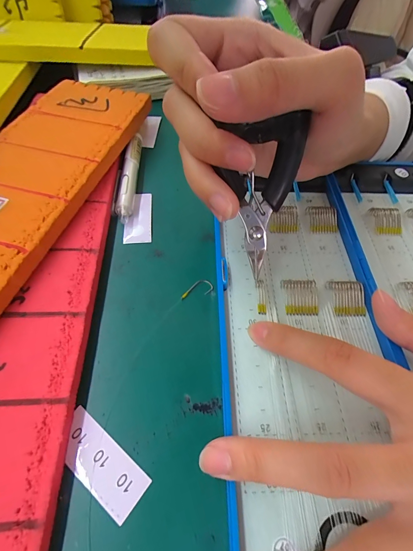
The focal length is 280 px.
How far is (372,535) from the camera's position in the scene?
0.094 metres

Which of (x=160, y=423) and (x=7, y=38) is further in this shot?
(x=7, y=38)

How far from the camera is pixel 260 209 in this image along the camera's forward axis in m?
0.146

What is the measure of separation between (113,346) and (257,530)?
0.327 feet

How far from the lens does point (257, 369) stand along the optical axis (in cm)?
13.8

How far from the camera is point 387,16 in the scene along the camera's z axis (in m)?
0.596

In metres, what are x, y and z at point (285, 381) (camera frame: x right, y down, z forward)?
(0.039, 0.052, 0.135)

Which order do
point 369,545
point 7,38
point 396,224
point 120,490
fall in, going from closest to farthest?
point 369,545, point 120,490, point 396,224, point 7,38

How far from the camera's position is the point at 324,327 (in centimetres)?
15.1

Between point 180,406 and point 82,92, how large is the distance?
254 mm

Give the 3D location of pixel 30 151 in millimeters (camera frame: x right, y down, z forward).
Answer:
(-118, -83, 185)

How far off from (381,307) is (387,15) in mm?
794

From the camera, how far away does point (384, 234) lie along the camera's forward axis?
7.38 inches

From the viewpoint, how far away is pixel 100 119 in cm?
20.9

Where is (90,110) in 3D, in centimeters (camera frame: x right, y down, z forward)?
(-9.0, -12.8, 21.4)

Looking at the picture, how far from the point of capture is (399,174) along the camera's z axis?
21.7cm

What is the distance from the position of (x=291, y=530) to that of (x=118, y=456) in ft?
0.245

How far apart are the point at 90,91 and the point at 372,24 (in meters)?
0.730

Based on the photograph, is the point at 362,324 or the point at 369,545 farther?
the point at 362,324

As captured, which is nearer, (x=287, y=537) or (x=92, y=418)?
(x=287, y=537)

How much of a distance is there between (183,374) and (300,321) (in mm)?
69

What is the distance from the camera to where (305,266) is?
173 millimetres

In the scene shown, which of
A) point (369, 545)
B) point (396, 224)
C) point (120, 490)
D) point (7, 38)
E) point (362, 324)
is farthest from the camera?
point (7, 38)
